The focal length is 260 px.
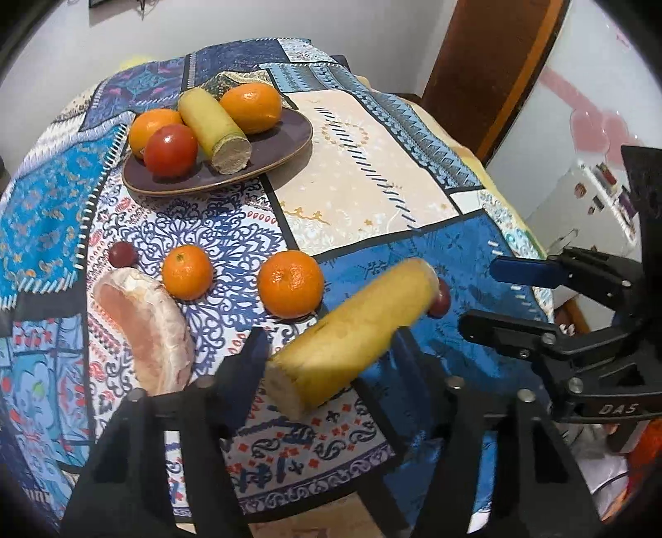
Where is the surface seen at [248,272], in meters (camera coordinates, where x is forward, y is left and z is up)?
(0.154, 0.052, -0.004)

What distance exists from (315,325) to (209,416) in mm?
67

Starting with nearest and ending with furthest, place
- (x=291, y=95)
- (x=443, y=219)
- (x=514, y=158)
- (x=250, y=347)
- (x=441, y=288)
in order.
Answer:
(x=250, y=347), (x=441, y=288), (x=443, y=219), (x=291, y=95), (x=514, y=158)

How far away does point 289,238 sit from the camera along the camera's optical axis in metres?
0.172

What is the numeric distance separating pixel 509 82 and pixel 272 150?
1870 millimetres

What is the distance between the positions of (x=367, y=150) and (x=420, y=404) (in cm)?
24.5

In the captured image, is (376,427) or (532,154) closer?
(376,427)

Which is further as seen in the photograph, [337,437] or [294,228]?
[294,228]

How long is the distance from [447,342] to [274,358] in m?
0.113

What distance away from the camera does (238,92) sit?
0.634 feet

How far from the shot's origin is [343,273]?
0.539ft

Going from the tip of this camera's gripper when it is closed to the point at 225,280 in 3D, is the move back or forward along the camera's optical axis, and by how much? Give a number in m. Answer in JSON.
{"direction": "forward", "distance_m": 0.019}

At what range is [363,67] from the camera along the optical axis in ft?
4.438

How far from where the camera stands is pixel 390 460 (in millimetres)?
97

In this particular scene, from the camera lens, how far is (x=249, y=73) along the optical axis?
1.099 ft

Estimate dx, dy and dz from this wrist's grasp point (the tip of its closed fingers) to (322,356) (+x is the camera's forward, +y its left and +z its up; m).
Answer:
(-0.027, 0.004, -0.004)

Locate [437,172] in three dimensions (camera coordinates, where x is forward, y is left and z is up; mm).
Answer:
(252, -117, 105)

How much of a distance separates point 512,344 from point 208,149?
22.7 cm

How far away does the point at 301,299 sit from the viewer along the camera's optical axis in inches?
5.13

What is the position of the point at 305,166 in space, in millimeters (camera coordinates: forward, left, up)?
(215, 23, 90)

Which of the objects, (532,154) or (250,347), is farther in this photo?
(532,154)

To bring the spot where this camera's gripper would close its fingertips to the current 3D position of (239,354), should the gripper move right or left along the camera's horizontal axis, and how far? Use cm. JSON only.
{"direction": "left", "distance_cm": 3.5}

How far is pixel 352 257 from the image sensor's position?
0.173 m

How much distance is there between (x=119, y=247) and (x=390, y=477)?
0.214m

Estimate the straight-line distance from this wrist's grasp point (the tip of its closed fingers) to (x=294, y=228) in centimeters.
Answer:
8.1

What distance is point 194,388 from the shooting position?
66mm

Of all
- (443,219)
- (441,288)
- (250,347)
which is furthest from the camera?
(443,219)
